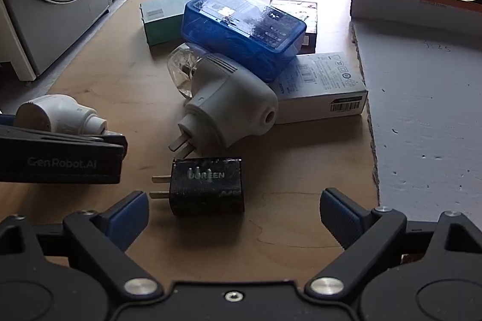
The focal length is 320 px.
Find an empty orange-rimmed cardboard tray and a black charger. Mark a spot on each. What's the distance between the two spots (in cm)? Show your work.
Empty orange-rimmed cardboard tray: pixel (459, 117), depth ≈ 22.8 cm
Black charger: pixel (207, 186), depth ≈ 16.5 cm
Gap in the image plane ≈ 21.3 cm
Depth gap = 22.8 − 16.5 = 6.3 cm
Distance = √(gap in the image plane² + depth gap²) = √(21.3² + 6.3²) = 22.2 cm
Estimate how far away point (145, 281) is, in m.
0.057
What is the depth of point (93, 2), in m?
1.211
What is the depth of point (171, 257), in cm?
16.7
